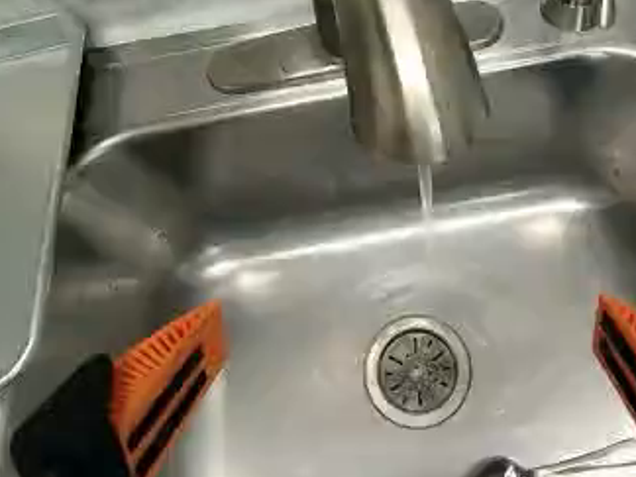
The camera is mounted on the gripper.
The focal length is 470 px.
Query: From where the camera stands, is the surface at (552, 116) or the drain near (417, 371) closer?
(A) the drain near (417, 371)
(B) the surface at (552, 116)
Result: (B) the surface at (552, 116)
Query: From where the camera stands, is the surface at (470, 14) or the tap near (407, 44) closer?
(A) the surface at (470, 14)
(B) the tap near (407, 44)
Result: (B) the tap near (407, 44)
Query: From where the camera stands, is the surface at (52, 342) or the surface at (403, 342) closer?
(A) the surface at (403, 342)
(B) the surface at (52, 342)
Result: (B) the surface at (52, 342)
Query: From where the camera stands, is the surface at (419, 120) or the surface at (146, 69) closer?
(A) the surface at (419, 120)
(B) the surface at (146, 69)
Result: (A) the surface at (419, 120)
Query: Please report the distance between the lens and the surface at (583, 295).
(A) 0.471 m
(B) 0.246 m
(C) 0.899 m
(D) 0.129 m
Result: (A) 0.471 m
